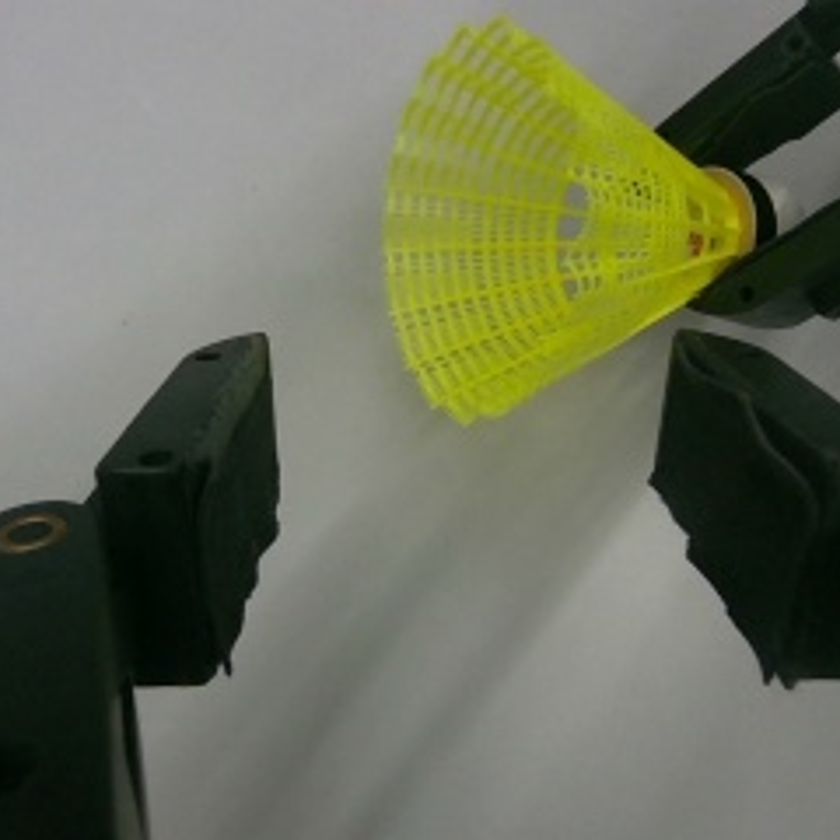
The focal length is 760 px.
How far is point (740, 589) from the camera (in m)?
0.092
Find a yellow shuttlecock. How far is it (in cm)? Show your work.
Location: (561, 232)
Opposite edges: (394, 156), (640, 329)
Apparent span = √((640 − 394)² + (329 − 156)²) = 301 px
True span ≈ 5.3 cm
Distance from the camera = focal length × true span ÷ apparent span = 760 × 5.3 ÷ 301 = 13.4 cm
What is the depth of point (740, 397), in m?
0.093
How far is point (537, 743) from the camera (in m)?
0.148
